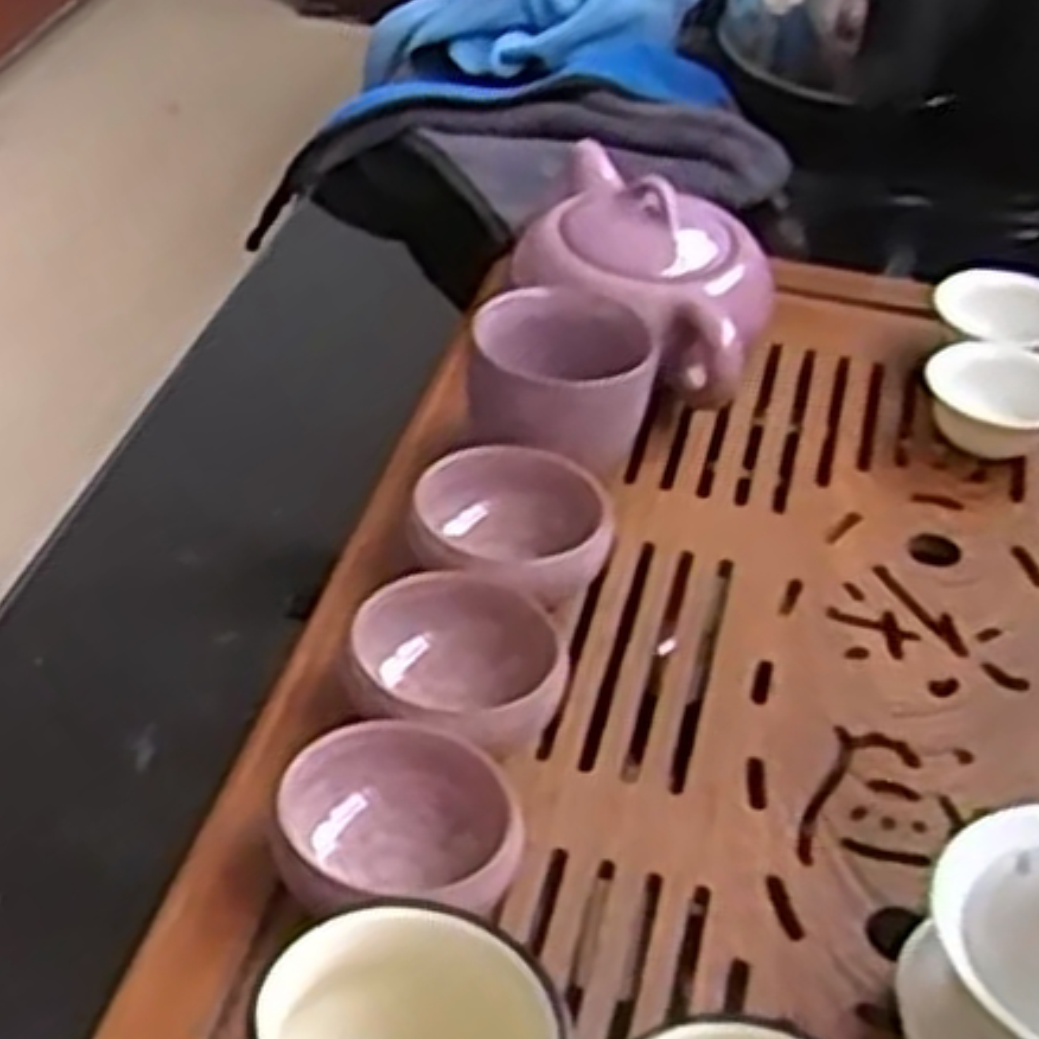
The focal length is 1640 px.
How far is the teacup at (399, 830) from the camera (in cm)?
44.9
